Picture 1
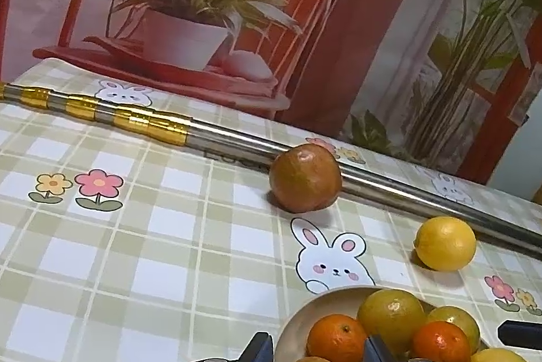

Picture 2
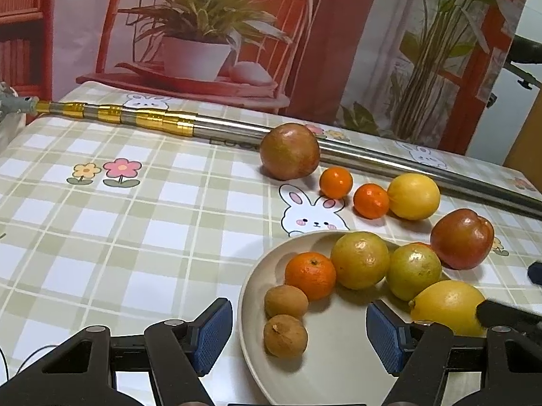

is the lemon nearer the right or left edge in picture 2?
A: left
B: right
B

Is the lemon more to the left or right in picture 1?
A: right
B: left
A

